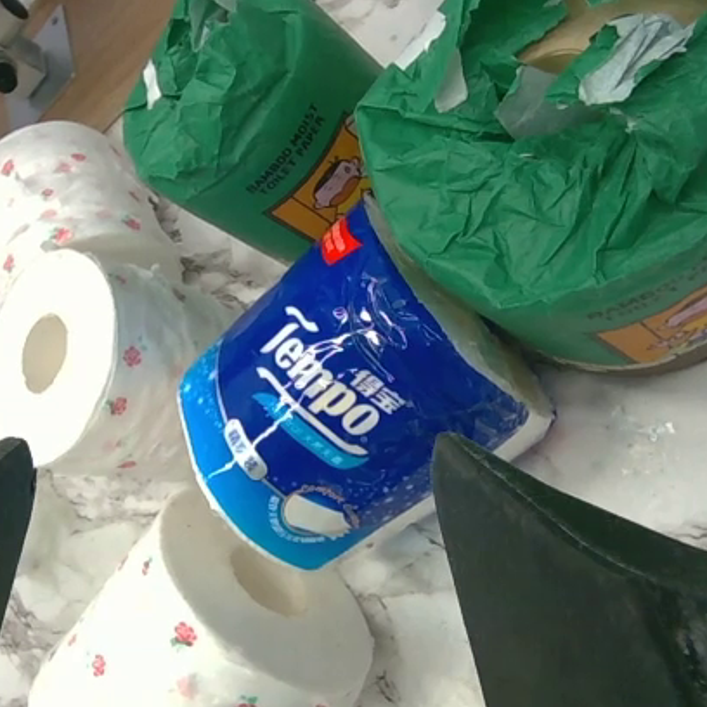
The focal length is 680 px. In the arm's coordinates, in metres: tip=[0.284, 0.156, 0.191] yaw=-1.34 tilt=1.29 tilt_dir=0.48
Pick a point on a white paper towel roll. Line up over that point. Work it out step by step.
White paper towel roll: pixel (208, 659)
Going straight down, the gripper lands at: (380, 480)
Gap right in the image ~ -0.086 m
Gap up in the image ~ -0.053 m
Image right, in the arm's axes = (cos(yaw), sin(yaw)) = (cos(-1.34), sin(-1.34)) = (0.229, -0.973)
Image up, in the arm's axes = (-sin(yaw), cos(yaw)) = (0.973, 0.229)
Move = gap right * image right + gap up * image up = -0.086 * (0.229, -0.973) + (-0.053) * (0.973, 0.229) = (-0.071, 0.072) m
New position = tip + move = (0.284, 0.156) + (-0.071, 0.072) = (0.213, 0.228) m
Distance to move = sqrt((-0.071)**2 + 0.072**2) = 0.101 m
Lined up before moving (within 0.02 m)? 0.101 >= 0.02, so no
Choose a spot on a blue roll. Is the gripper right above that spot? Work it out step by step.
Blue roll: pixel (319, 401)
Going straight down, the gripper lands at: (380, 480)
Gap right in the image ~ -0.030 m
Gap up in the image ~ 0.032 m
Image right, in the arm's axes = (cos(yaw), sin(yaw)) = (cos(-1.34), sin(-1.34)) = (0.229, -0.973)
Image up, in the arm's axes = (-sin(yaw), cos(yaw)) = (0.973, 0.229)
Move = gap right * image right + gap up * image up = -0.030 * (0.229, -0.973) + 0.032 * (0.973, 0.229) = (0.024, 0.037) m
New position = tip + move = (0.284, 0.156) + (0.024, 0.037) = (0.308, 0.193) m
Distance to move = sqrt(0.024**2 + 0.037**2) = 0.044 m
Lined up (within 0.02 m)? 0.044 >= 0.02, so no
